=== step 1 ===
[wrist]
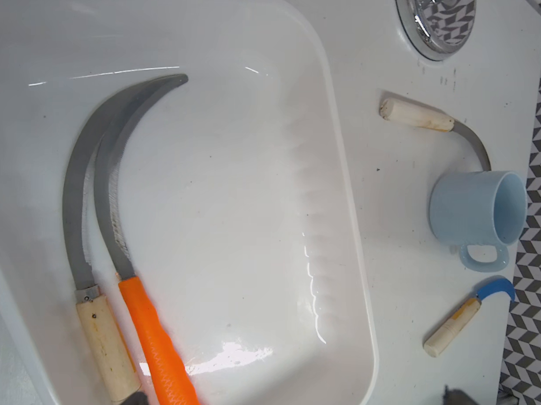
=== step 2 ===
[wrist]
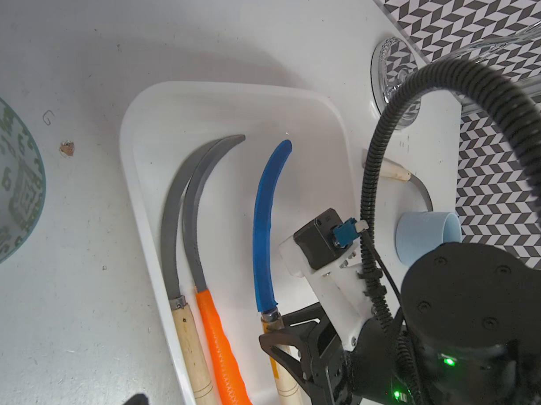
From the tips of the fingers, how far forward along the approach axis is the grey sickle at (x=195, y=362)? 14.3 centimeters
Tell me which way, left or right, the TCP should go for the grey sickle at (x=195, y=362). left
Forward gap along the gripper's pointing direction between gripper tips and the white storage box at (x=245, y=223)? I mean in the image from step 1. 20.7 centimeters
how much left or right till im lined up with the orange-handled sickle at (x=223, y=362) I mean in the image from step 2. left: 5.9 centimeters
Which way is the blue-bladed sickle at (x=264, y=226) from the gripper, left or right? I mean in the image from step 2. left
